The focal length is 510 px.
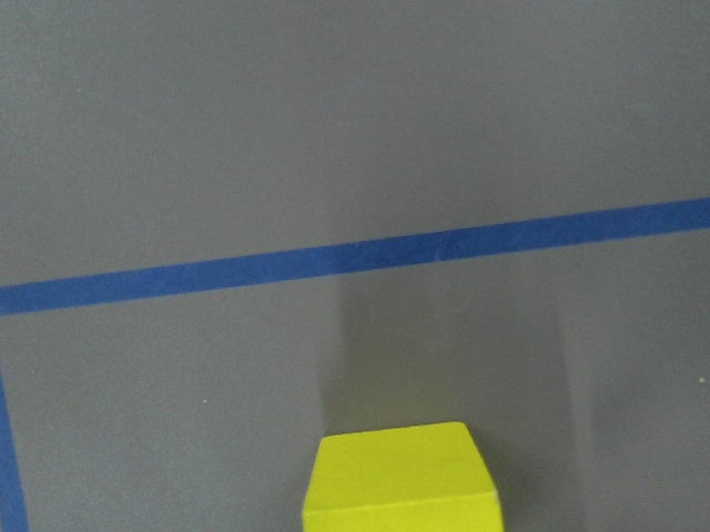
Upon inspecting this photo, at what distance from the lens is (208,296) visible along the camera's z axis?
17.4 centimetres

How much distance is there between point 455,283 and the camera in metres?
0.172

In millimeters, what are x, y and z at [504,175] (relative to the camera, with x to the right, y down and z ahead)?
(49, -30, 169)

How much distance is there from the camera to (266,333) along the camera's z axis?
0.175 meters

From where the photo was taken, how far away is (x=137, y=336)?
0.176 metres

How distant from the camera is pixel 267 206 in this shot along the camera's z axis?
17.2 cm

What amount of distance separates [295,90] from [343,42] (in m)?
0.022

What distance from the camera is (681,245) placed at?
6.65 inches

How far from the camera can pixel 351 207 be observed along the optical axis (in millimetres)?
171

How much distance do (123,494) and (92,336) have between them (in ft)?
0.187

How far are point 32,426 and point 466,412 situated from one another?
0.151m

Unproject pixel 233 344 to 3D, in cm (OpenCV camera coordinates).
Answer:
(-4.1, 2.6, 17.5)

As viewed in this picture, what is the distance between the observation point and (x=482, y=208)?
0.557 feet

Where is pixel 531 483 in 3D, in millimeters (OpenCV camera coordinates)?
(60, 74, 176)

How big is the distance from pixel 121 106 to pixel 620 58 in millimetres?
163

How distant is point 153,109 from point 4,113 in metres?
0.051

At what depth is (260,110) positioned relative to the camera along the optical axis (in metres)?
0.169

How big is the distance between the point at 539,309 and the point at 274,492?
110mm
